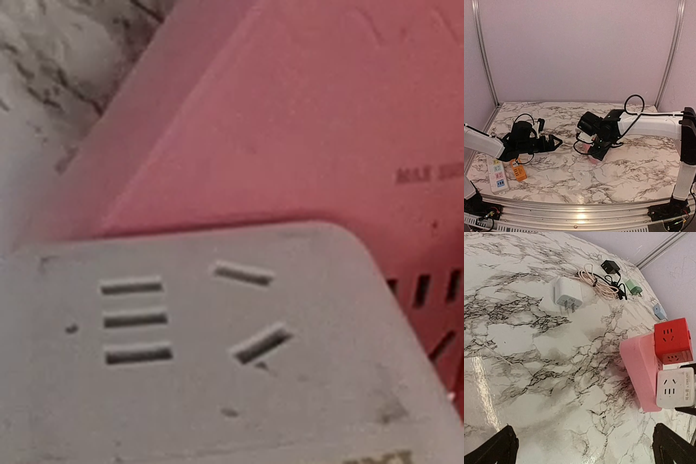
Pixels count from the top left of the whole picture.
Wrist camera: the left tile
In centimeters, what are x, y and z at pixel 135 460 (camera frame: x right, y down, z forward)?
(-0.9, 2.2, 7.0)

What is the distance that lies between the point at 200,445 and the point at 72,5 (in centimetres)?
9.8

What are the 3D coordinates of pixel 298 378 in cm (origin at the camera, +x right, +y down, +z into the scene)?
(0.7, 1.6, 7.9)

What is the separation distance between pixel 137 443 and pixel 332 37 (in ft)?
0.191

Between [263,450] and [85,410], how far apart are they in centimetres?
1.8

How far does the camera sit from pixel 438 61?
0.338ft

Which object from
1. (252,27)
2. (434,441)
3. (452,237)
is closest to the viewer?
(434,441)

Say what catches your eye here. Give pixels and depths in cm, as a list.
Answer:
- pink strip (434,3): 9.9 cm
- white cube plug (218,436): 7.2 cm

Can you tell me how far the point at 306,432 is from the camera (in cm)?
7.3

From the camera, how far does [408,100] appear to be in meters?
0.104

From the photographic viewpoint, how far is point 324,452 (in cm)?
7.1

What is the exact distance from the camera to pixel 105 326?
8.6 centimetres

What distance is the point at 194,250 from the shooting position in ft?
0.326

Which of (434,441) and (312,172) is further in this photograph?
(312,172)

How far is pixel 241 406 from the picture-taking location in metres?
0.076

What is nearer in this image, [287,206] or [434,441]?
[434,441]

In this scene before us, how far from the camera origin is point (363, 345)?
8.3cm

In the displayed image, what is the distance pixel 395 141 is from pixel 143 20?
0.064m
